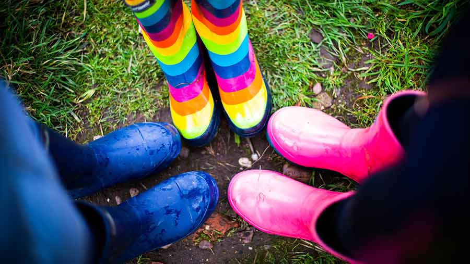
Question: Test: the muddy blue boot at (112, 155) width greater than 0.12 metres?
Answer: No.

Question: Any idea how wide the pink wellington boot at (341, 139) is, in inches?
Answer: I'd estimate 3.6 inches.

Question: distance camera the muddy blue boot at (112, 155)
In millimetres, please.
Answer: Depth: 660 millimetres.

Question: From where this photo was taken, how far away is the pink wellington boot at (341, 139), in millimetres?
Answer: Looks like 647 millimetres.

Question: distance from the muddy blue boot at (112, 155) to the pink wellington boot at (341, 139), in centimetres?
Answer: 38.8 centimetres

